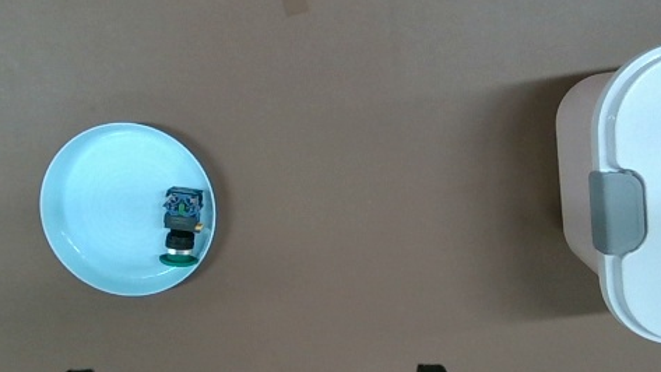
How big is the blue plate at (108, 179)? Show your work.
Actual size ≈ 18.4 cm
Edges: (41, 209), (215, 209)
Size in the image = 215 - 41 = 174 px
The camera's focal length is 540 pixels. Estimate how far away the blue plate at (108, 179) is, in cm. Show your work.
Distance from the camera = focal length · actual size / size in the image = 540 · 18.4 / 174 = 57.1 cm
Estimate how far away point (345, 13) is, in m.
0.54
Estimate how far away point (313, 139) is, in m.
0.56
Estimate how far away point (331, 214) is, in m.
0.57
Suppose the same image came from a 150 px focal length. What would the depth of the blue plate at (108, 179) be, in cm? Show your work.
Distance from the camera = focal length · actual size / size in the image = 150 · 18.4 / 174 = 15.9 cm
